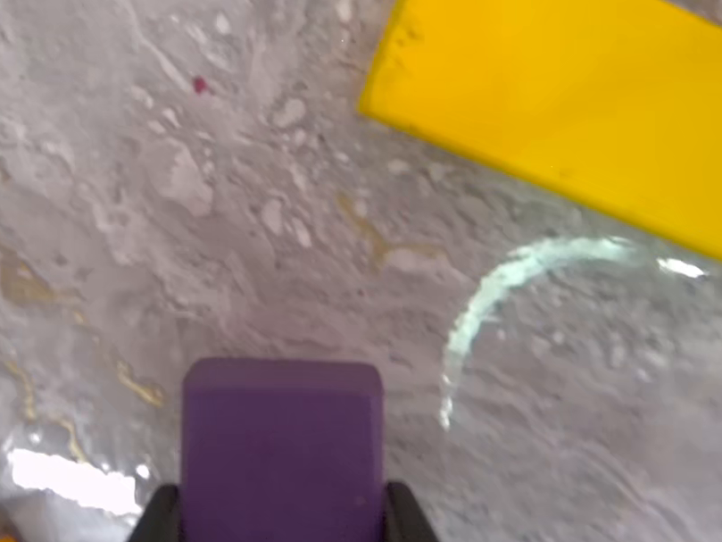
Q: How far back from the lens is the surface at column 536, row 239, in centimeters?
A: 11.0 cm
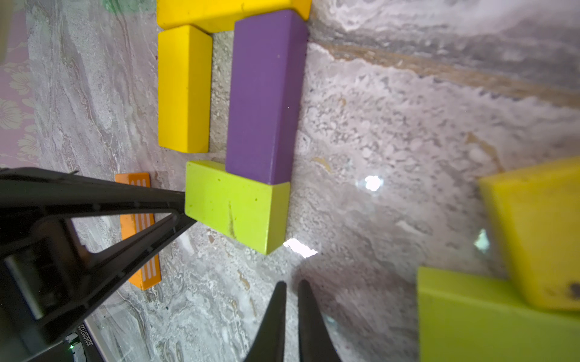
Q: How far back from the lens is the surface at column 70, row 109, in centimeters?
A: 25.4 cm
